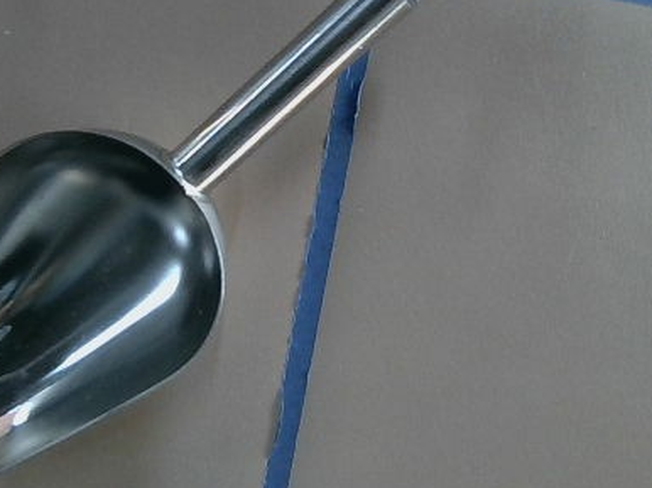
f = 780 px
<question>Given point column 239, row 482 and point column 367, row 14, return the one farther from the camera.</question>
<answer>point column 239, row 482</answer>
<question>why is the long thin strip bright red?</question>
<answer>the strip is actually blue, not red.</answer>
<question>Work out how far point column 519, row 140 is from the camera's viewpoint.</question>
<answer>0.309 m</answer>
<question>What's the as-the-crow-flies distance from point column 367, row 14 to the metal scoop @ column 61, row 294?</question>
<answer>0.148 m</answer>
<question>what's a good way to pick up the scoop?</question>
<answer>grip it around its cylindrical handle, since the bowl is wide, smooth and curved.</answer>
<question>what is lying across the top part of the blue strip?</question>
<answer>the handle of the metal scoop crosses over the top part of the strip.</answer>
